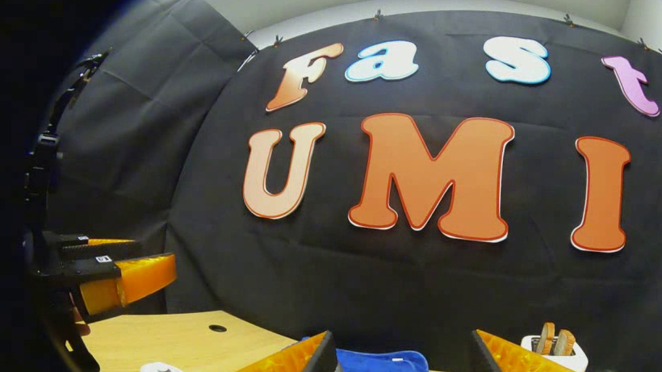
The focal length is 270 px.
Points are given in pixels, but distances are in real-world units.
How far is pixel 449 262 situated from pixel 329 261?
1.000 feet

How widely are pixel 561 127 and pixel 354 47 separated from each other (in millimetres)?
817

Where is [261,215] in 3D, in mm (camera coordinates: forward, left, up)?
(807, 222, -99)

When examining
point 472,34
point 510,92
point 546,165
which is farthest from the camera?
point 472,34

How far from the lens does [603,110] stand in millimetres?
371

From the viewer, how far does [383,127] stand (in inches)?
26.43

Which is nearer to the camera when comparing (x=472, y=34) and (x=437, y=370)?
(x=437, y=370)

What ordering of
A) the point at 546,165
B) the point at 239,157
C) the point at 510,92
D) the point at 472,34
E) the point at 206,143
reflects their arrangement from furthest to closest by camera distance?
the point at 206,143 → the point at 239,157 → the point at 472,34 → the point at 510,92 → the point at 546,165

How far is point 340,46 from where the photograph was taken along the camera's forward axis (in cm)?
96.6

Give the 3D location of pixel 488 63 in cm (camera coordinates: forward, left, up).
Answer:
(59.5, -42.3, 44.2)

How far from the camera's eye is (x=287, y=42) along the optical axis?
1.25 metres

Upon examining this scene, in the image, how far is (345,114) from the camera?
76.6 cm

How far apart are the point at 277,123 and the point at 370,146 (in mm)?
420

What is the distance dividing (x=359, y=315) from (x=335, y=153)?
0.50m

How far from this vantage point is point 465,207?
0.50 m

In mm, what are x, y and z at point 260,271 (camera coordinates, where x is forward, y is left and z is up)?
(767, 236, -290)

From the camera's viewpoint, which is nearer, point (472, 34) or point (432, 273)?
point (432, 273)

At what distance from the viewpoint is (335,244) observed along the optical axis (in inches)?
25.75

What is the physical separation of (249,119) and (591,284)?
50.23 inches

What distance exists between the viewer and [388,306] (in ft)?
1.82

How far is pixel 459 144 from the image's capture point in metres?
0.55

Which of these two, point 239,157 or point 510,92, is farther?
point 239,157

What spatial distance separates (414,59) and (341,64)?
283 mm
